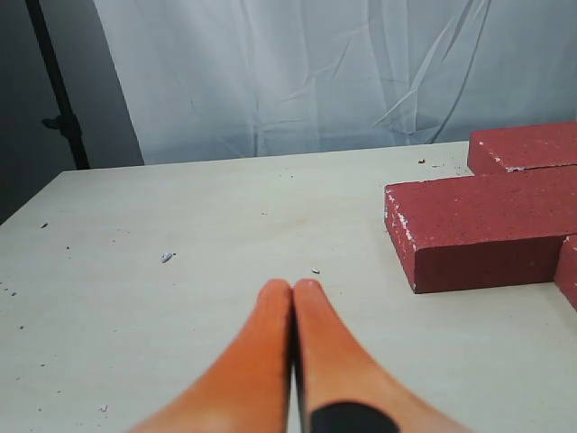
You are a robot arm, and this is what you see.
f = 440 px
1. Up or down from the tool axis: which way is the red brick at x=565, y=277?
down
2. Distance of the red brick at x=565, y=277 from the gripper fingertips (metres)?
0.344
